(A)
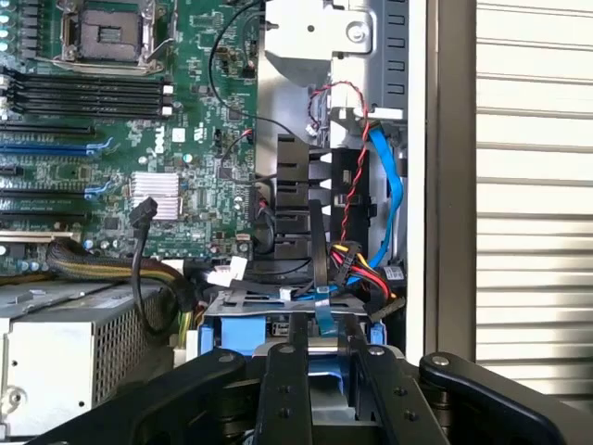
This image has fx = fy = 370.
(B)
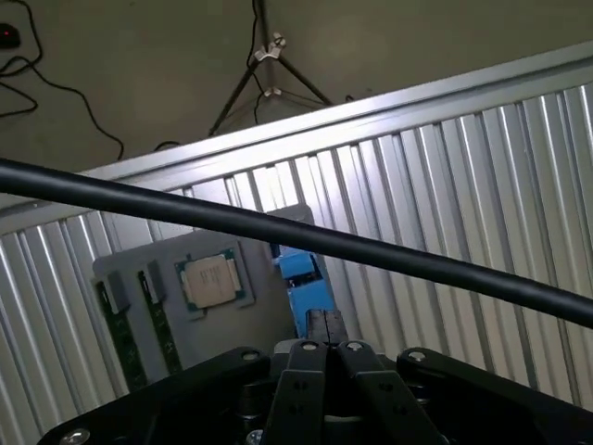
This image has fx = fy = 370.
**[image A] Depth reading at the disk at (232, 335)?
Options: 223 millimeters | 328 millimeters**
223 millimeters

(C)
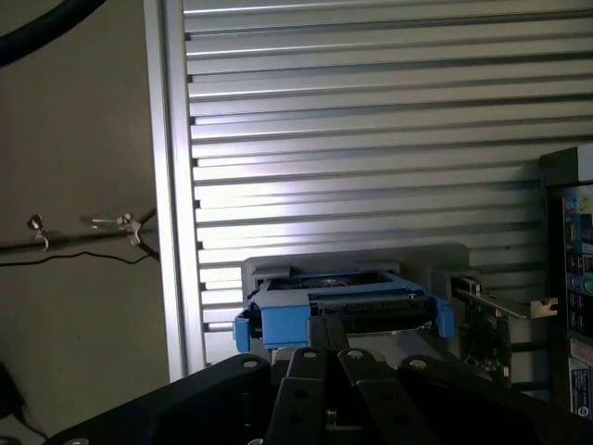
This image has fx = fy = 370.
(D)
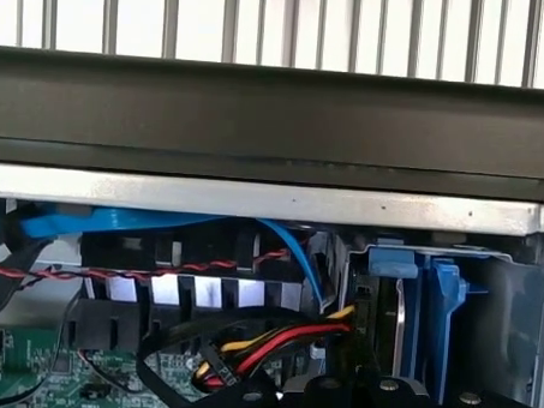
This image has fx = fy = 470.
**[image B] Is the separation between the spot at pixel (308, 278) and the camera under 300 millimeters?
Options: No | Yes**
Yes

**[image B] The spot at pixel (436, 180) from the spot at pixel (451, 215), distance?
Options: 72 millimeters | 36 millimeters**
36 millimeters

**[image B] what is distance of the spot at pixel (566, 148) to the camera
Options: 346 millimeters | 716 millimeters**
346 millimeters

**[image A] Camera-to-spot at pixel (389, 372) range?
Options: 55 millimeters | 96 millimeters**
96 millimeters

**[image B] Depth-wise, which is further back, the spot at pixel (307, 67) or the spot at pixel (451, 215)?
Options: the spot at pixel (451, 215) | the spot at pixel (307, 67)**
the spot at pixel (307, 67)

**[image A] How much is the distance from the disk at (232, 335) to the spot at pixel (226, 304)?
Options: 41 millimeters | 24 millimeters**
41 millimeters

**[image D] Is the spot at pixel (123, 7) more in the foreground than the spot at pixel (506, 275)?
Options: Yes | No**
No

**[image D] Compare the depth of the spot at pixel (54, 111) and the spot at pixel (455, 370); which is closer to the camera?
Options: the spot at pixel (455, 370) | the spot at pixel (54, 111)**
the spot at pixel (54, 111)

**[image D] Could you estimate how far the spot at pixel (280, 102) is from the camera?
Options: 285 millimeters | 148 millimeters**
148 millimeters

